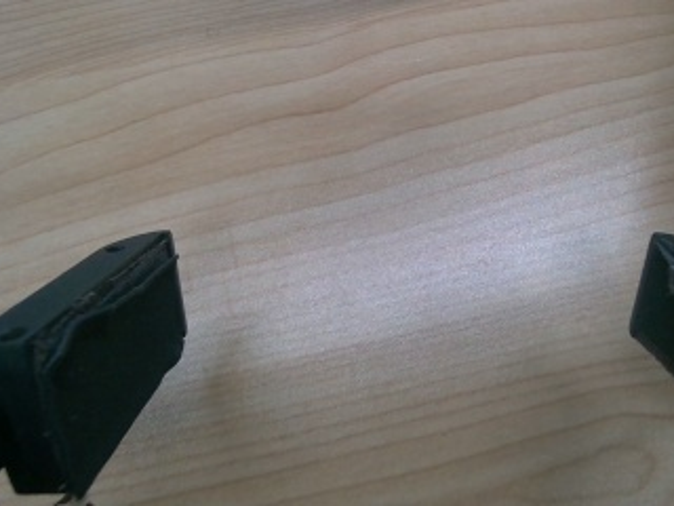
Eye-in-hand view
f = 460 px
I want to know how far the point at column 464, row 93 is from the camera. Give it in centimetres. Digits only.
13.9

Which is closer: the point at column 215, row 205, the point at column 531, row 397?
point at column 531, row 397

Is the point at column 384, row 256 or the point at column 565, row 55 the nearer one?
point at column 384, row 256

the point at column 279, row 30 vs the point at column 319, row 226, which is further away
point at column 279, row 30

Measure how far the point at column 279, row 30 and the point at column 384, row 256 are from each other. Give it in centimetres. Digits only.
8.5

